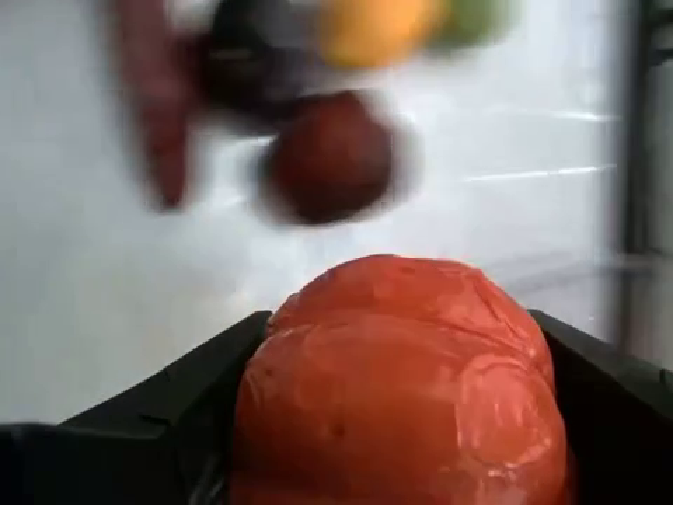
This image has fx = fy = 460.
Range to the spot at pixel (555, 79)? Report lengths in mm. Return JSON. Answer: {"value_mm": 335}
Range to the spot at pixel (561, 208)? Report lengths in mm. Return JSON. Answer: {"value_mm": 351}
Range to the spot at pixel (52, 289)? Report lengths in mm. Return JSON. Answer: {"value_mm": 233}
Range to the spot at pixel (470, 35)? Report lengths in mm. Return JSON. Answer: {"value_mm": 281}
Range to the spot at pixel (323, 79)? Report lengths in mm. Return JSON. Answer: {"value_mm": 236}
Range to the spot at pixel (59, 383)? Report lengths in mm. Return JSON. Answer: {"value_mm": 239}
